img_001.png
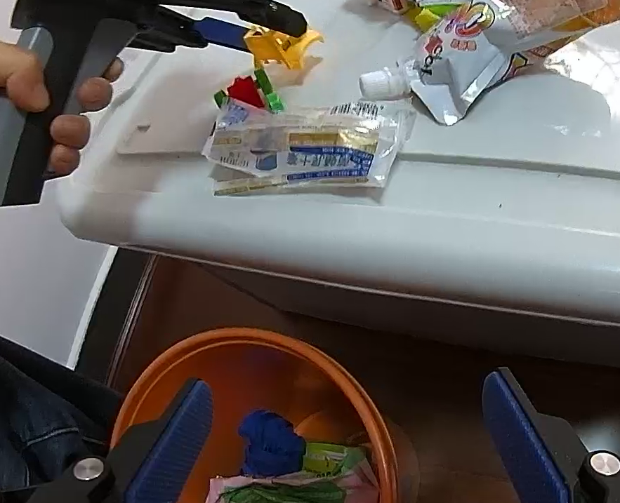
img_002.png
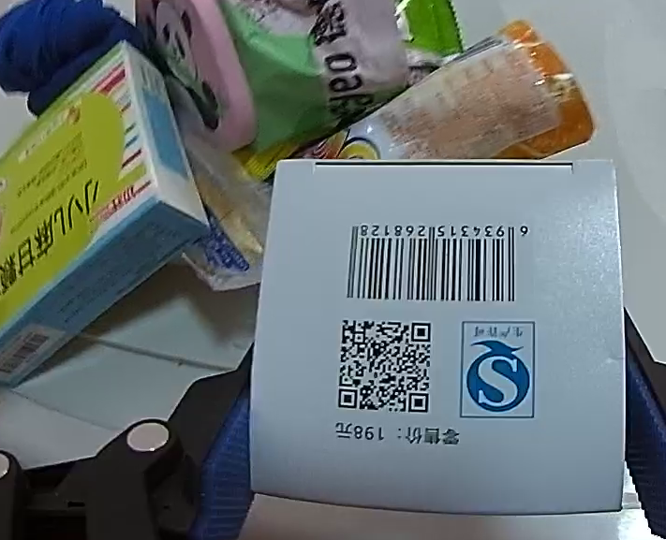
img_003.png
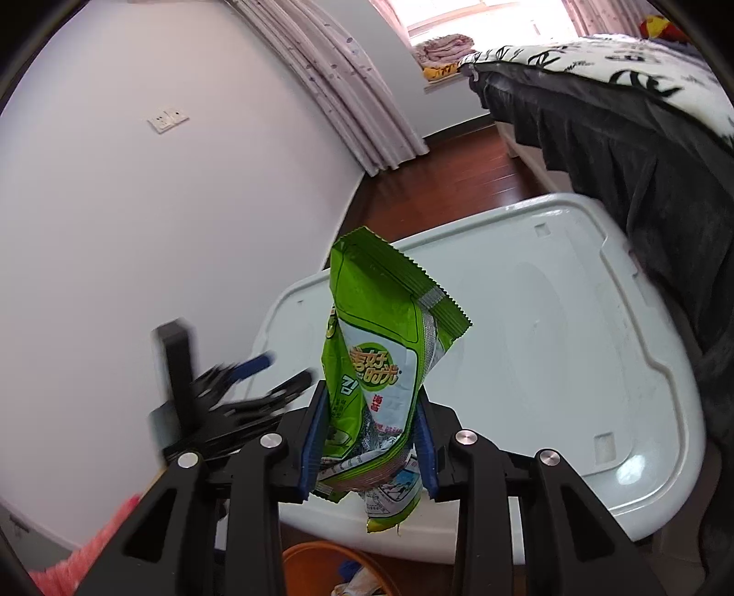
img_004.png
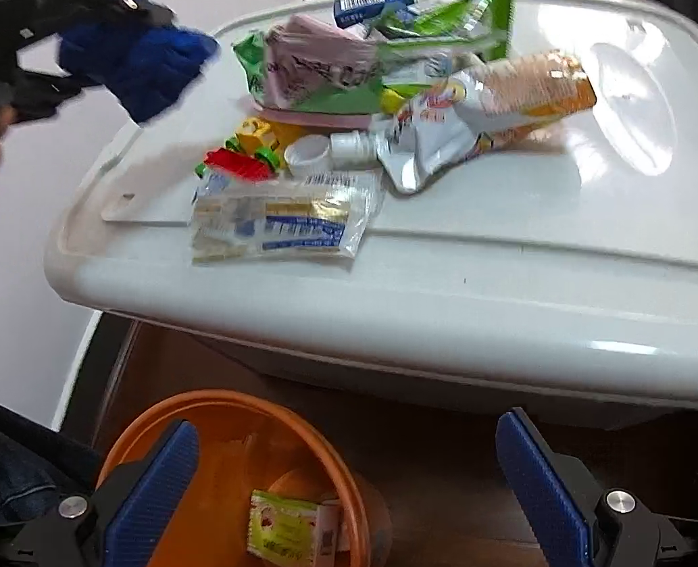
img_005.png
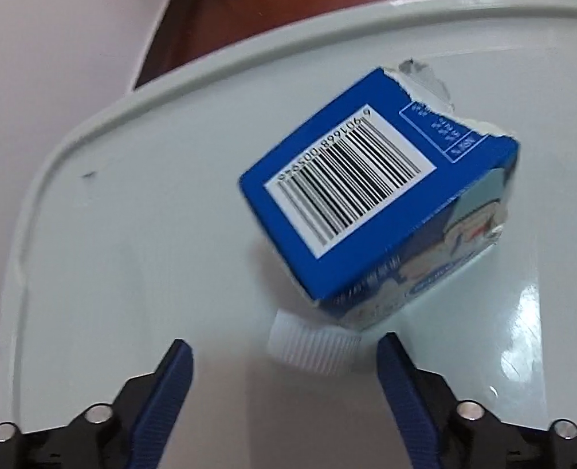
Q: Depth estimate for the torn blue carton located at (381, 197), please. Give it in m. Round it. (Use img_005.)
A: That's 0.09 m.
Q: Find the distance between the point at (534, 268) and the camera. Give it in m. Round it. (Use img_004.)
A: Looks like 0.19 m.
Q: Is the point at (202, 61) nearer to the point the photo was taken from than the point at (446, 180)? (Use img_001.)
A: no
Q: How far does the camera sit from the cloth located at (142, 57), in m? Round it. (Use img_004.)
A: It's roughly 0.20 m from the lens.
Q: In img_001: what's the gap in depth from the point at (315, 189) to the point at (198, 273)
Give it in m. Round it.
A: 0.50 m behind.
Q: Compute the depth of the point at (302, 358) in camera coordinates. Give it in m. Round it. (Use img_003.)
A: Maybe 0.44 m.
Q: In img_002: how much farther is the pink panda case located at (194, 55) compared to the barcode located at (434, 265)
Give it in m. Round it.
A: By about 0.11 m.
